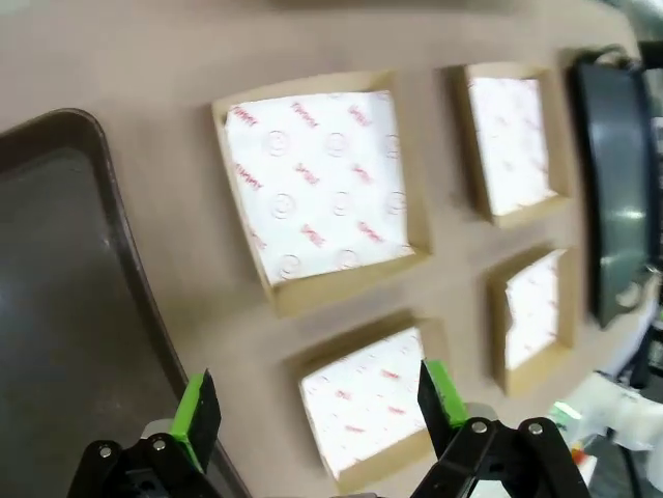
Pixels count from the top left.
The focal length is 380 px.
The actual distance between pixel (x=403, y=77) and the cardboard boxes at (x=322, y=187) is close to 119 millimetres.
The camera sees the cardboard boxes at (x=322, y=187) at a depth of 273 millimetres.
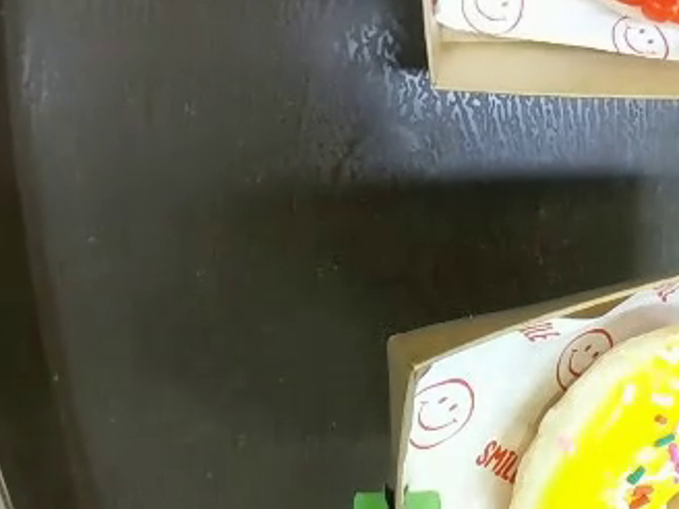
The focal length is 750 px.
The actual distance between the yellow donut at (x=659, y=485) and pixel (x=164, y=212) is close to 161 millimetres.
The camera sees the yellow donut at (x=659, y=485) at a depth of 154 millimetres.
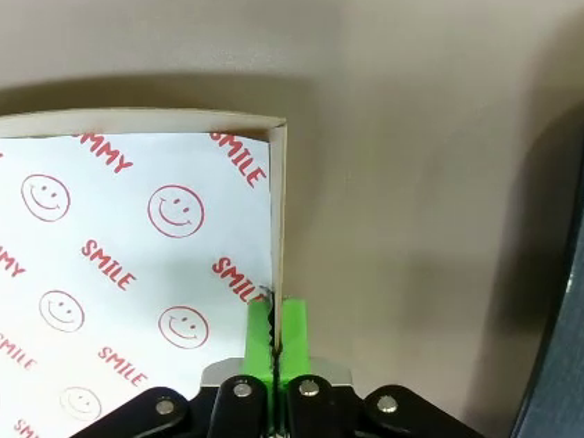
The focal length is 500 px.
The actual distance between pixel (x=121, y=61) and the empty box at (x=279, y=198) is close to 59 millimetres.
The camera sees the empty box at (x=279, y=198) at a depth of 138 millimetres.
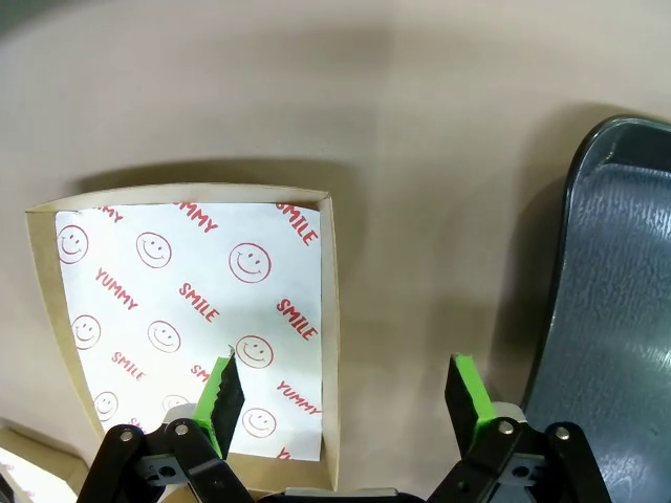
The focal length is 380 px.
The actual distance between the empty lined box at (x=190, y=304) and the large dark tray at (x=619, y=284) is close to 193 millimetres.
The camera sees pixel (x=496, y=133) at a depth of 126 millimetres.
